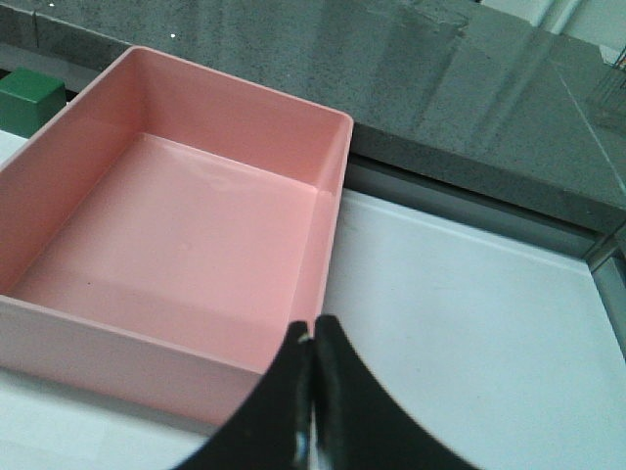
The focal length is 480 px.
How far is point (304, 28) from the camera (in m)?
0.672
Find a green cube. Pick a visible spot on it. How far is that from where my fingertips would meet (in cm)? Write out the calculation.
Where the fingertips would meet: pixel (322, 356), depth ≈ 11.7 cm
Green cube: pixel (31, 95), depth ≈ 47.6 cm
Ahead = object depth - fingertip depth = 47.6 - 11.7 = 35.9 cm
Right of the fingertips ≈ -27.5 cm
Down from the fingertips ≈ -15.7 cm
Distance = √(ahead² + right² + down²) = √(35.9² + (-27.5)² + (-15.7)²) = 47.9 cm
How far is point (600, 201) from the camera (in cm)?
55.5
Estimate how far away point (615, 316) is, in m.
0.552
